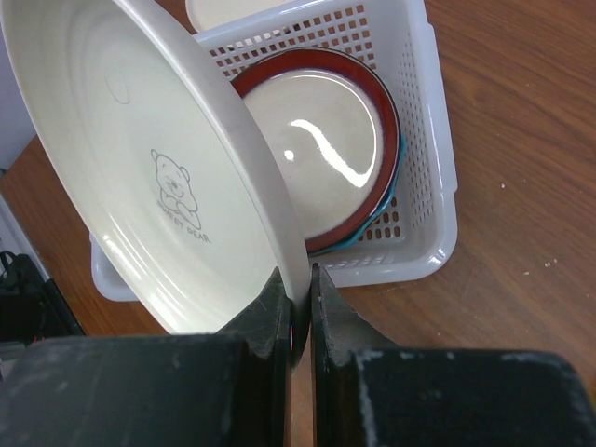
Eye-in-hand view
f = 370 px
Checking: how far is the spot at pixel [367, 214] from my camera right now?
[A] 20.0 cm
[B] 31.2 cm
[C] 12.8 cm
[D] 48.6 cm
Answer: [B] 31.2 cm
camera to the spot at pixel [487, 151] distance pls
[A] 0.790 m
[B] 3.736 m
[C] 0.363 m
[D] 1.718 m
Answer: [C] 0.363 m
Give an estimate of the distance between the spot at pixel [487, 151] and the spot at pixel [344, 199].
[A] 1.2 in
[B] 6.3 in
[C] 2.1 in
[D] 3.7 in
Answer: [B] 6.3 in
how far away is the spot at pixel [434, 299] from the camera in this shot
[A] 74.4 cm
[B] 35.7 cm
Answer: [B] 35.7 cm
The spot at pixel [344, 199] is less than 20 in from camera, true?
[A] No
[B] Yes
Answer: [B] Yes
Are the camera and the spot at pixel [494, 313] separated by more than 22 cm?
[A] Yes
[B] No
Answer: [A] Yes
